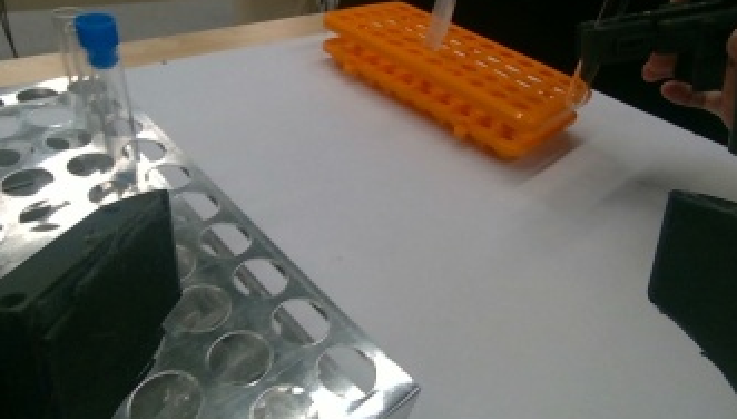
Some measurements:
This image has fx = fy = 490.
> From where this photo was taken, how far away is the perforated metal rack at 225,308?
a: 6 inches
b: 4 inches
a: 6 inches
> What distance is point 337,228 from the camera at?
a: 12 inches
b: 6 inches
a: 12 inches
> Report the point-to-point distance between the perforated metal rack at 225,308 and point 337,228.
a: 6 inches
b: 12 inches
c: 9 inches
a: 6 inches
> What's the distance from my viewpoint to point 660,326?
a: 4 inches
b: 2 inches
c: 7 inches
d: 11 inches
d: 11 inches
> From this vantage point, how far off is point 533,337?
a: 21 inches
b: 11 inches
b: 11 inches
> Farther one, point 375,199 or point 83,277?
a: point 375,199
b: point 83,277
a: point 375,199
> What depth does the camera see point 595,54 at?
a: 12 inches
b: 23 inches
a: 12 inches
